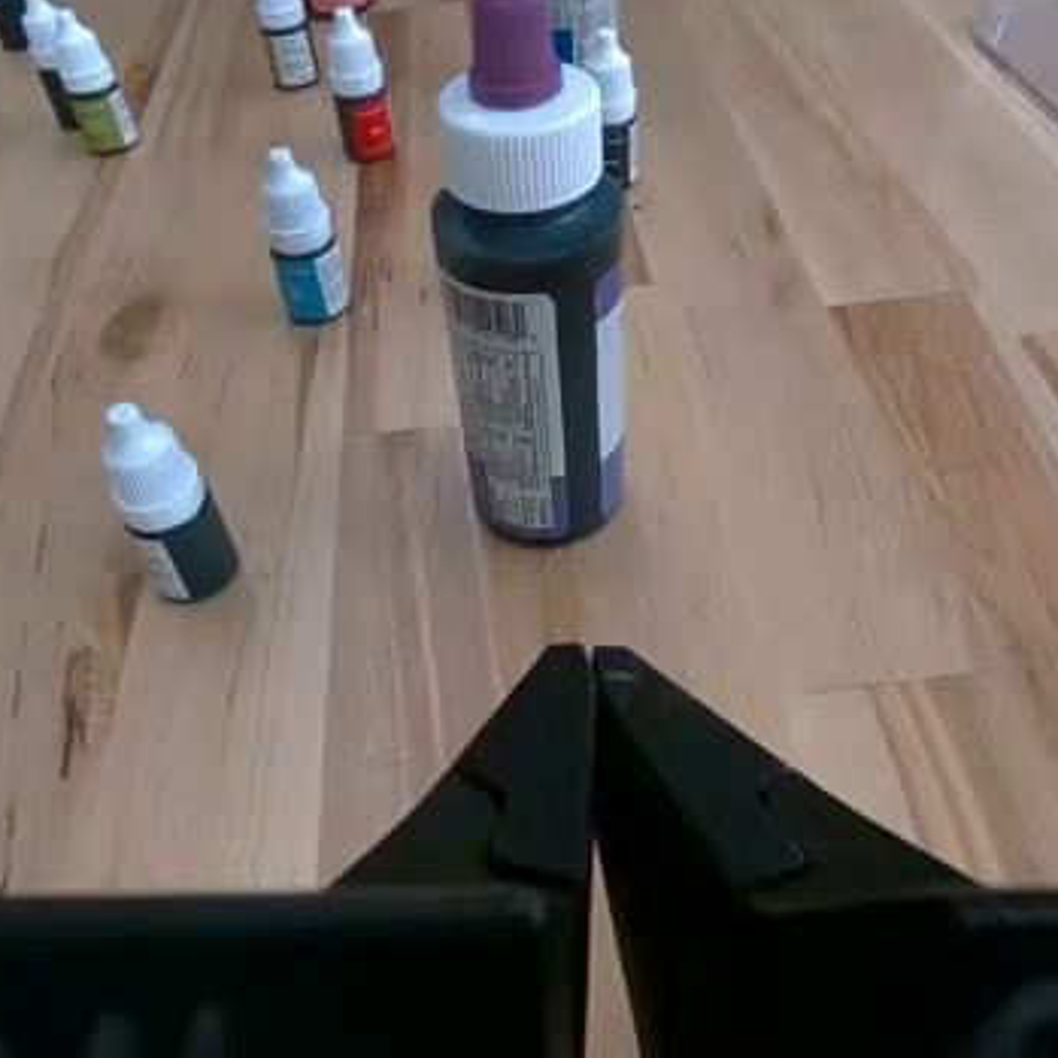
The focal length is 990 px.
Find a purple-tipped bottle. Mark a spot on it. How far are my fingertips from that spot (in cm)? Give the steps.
Where the fingertips would meet: at (603, 687), depth ≈ 10.9 cm
Purple-tipped bottle: at (532, 198), depth ≈ 16.0 cm
Ahead = object depth - fingertip depth = 16.0 - 10.9 = 5.1 cm
Right of the fingertips ≈ -0.7 cm
Down from the fingertips ≈ -7.0 cm
Distance = √(ahead² + right² + down²) = √(5.1² + (-0.7)² + (-7.0)²) = 8.7 cm
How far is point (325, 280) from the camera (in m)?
0.277
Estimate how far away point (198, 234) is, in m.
0.325
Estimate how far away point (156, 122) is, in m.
0.384
